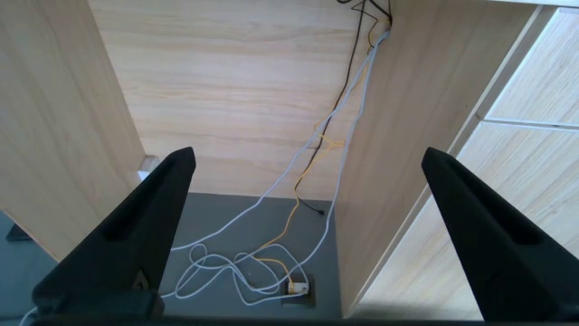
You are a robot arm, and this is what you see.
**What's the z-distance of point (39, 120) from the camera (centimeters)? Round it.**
61 cm

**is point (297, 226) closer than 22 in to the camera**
no

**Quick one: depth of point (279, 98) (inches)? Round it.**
34 in

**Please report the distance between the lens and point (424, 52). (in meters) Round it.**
0.50 m

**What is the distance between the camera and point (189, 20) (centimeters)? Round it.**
72 cm

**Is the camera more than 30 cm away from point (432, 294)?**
yes

